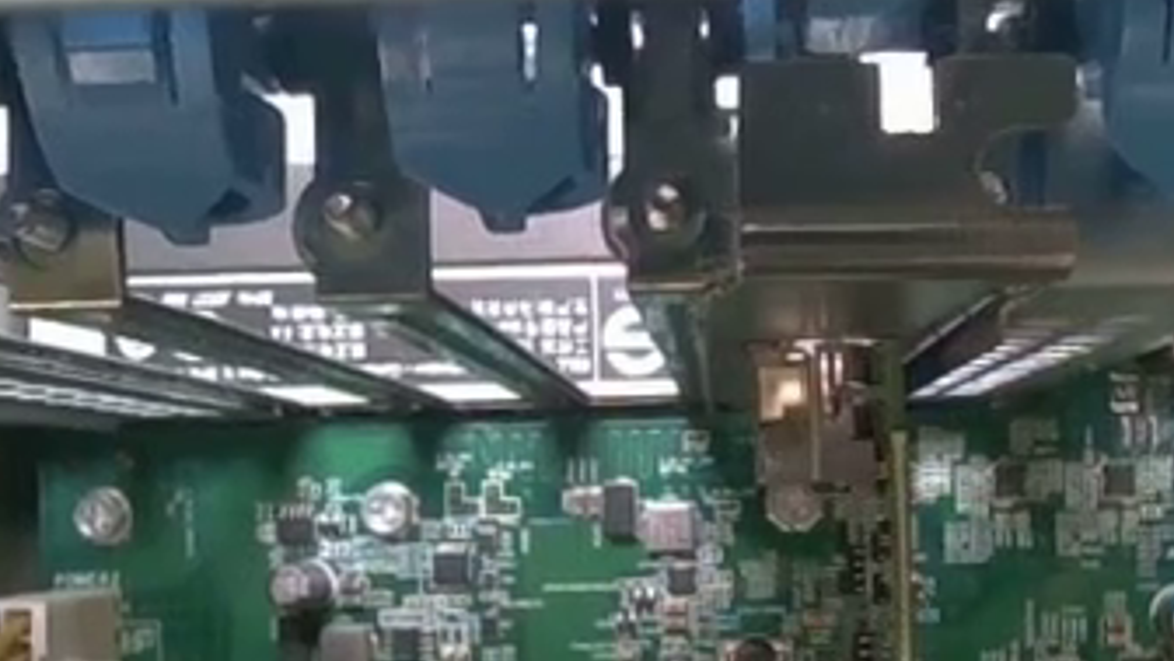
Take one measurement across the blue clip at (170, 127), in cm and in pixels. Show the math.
True span: about 1.4 cm
Edge pixels: (33, 127), (284, 127)
Span in pixels = 284 - 33 = 251 px
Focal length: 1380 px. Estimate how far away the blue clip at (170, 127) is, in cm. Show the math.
Distance from the camera = focal length * true span / span in pixels = 1380 * 1.4 / 251 = 7.7 cm
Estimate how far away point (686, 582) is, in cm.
19.7
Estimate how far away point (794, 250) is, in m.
0.088
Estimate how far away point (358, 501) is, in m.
0.198
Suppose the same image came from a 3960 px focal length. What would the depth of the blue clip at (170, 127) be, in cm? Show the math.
Distance from the camera = focal length * true span / span in pixels = 3960 * 1.4 / 251 = 22.1 cm
